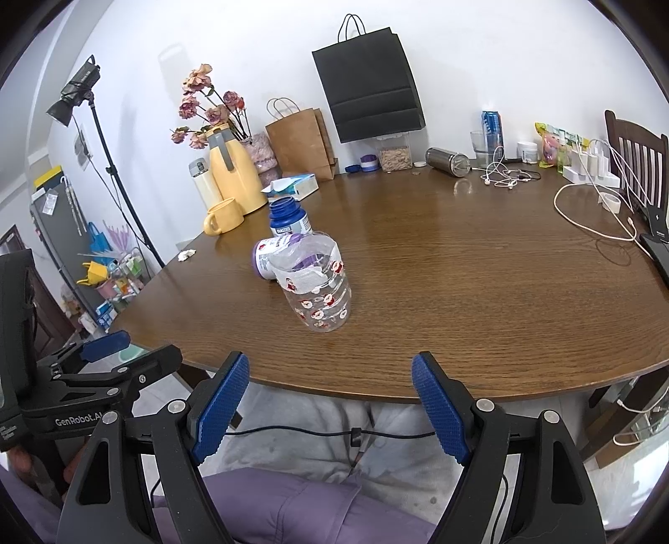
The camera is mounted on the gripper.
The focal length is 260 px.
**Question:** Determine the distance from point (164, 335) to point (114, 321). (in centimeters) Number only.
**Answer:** 30

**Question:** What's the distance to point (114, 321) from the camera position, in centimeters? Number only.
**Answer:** 48

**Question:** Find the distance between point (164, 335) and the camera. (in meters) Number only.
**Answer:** 0.37

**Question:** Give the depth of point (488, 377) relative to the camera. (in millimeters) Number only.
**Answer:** 177

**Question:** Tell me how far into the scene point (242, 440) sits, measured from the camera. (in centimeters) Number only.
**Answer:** 31

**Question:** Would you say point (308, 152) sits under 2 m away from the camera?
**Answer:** yes

